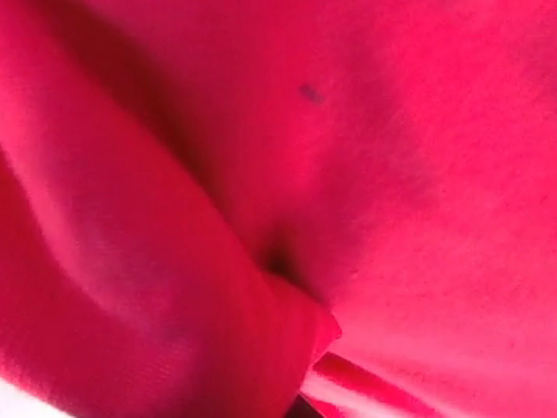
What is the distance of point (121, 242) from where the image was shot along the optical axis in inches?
3.46

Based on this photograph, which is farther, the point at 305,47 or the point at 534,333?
the point at 534,333

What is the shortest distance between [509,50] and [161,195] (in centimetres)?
6.0

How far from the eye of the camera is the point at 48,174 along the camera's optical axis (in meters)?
0.086

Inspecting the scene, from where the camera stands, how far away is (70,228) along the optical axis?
0.286ft

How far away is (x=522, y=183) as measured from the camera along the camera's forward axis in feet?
0.361

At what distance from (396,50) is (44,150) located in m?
0.057

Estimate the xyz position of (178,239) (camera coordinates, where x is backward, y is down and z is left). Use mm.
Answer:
(-92, 5, 15)

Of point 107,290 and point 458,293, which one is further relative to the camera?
point 458,293

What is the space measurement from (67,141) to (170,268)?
24 mm

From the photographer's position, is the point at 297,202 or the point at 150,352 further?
the point at 297,202

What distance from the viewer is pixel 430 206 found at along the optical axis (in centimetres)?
11.1

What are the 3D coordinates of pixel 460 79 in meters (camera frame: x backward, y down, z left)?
(-0.102, -0.021, -0.029)

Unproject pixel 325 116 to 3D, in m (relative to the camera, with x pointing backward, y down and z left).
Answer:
(-0.103, -0.015, -0.008)

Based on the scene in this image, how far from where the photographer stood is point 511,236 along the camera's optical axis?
11.5cm

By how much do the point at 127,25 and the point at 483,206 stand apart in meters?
0.068

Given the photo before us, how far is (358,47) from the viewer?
9.9cm

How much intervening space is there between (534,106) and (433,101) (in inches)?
0.66

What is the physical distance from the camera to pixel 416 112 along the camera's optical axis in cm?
10.4

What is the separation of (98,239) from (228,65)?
0.033 m

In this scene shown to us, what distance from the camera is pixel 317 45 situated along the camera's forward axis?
98 millimetres
